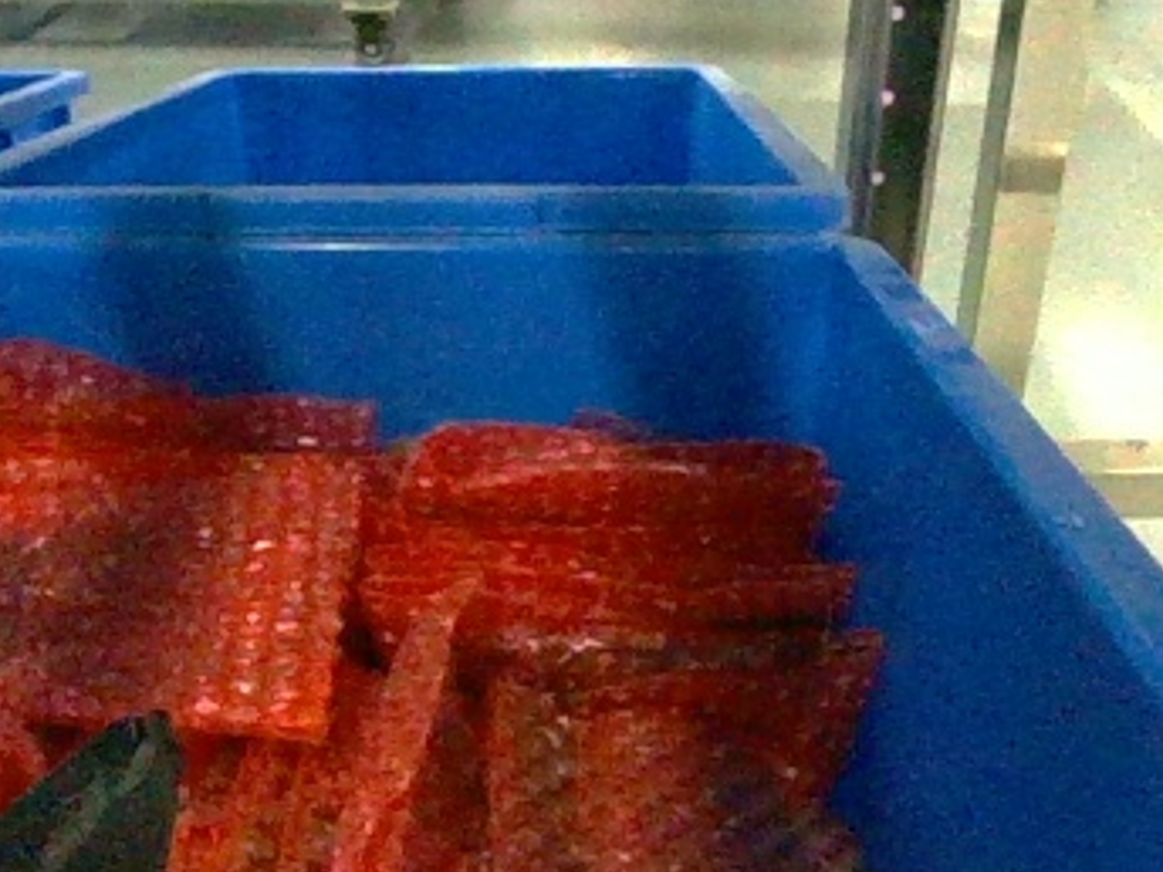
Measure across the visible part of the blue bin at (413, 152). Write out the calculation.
Actual size ≈ 34.7 cm
Edges: (18, 152), (809, 152)
Size in pixels = 809 - 18 = 791 px
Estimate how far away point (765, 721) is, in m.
0.401
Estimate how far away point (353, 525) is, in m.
0.409
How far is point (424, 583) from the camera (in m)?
0.398
